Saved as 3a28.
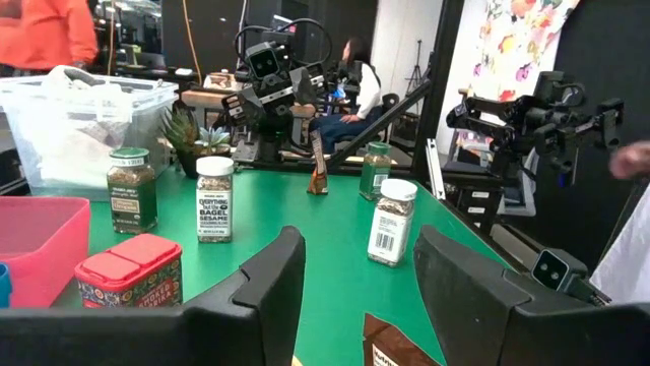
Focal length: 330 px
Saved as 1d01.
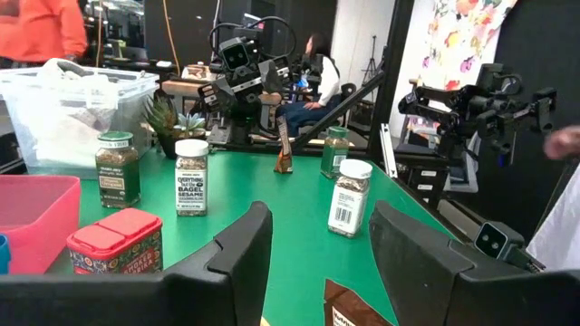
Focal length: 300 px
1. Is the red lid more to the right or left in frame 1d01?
left
